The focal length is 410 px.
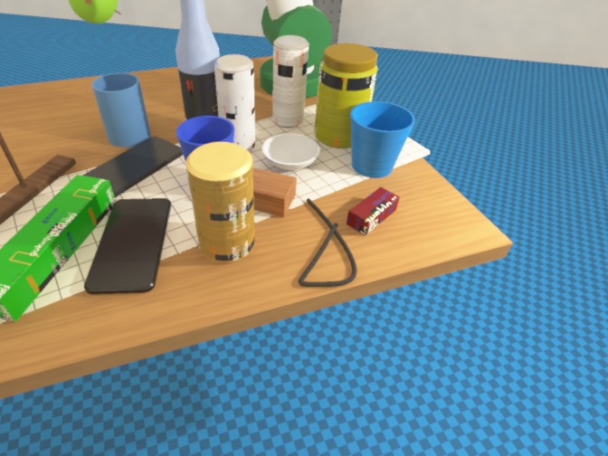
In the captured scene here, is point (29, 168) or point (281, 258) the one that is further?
point (29, 168)

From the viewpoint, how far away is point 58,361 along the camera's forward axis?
1.189 feet

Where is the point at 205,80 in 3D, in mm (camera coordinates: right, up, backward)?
(-138, 206, -567)

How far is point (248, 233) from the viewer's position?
45.0cm

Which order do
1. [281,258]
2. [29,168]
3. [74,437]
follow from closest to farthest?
[281,258]
[29,168]
[74,437]

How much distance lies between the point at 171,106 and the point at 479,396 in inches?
37.60

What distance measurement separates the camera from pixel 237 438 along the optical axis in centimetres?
90.3

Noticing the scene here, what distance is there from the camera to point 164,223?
0.492 metres

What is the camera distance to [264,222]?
1.700 ft

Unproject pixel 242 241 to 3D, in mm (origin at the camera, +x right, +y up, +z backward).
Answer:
(-68, -14, -447)

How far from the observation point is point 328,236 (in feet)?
1.632

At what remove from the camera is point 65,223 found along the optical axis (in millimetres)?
439

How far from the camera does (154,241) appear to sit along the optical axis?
1.539 feet

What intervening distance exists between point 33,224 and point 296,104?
1.357ft

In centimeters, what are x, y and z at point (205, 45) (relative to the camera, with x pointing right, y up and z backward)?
(-13.2, 24.4, -54.2)

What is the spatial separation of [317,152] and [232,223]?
22.7 cm

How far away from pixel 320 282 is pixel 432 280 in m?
0.923

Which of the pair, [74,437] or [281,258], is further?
[74,437]

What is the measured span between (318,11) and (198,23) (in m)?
0.242

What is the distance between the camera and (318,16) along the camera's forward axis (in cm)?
69.0

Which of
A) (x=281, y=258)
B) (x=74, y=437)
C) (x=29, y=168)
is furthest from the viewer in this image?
(x=74, y=437)

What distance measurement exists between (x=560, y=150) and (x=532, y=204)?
1.565 feet
